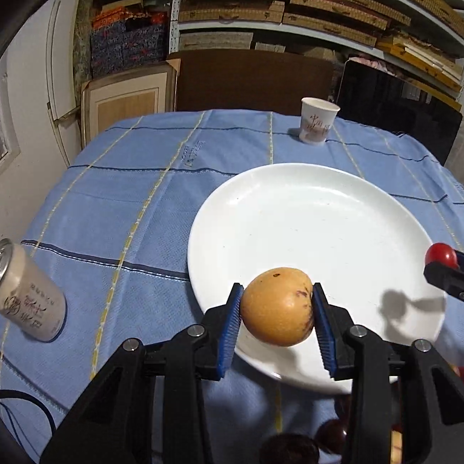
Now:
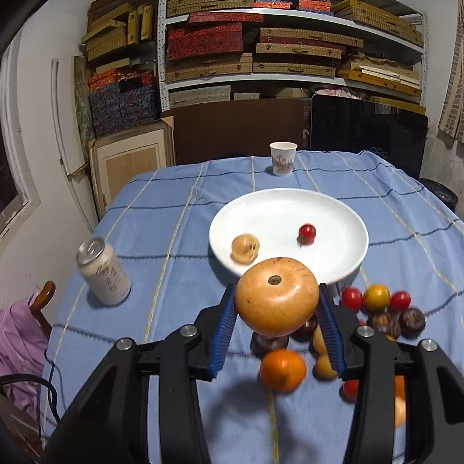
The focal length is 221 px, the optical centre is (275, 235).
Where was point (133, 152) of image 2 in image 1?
[129, 96]
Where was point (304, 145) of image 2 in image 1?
hidden
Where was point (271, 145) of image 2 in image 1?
[304, 100]
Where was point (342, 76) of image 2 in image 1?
[382, 48]
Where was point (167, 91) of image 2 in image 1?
[179, 31]
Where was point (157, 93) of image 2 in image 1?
[167, 33]
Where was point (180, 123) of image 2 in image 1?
[187, 66]
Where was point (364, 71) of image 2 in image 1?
[407, 50]
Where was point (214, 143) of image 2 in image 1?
[223, 94]
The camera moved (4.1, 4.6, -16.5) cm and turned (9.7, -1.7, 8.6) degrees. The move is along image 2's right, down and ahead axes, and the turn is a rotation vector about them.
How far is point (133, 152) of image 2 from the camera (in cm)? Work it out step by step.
Same point in image 1: (129, 96)
Lens distortion: too large to triangulate
Depth ~ 110.2 cm
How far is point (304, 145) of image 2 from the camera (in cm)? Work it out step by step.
Same point in image 1: hidden, so can't triangulate
Depth ~ 136.8 cm
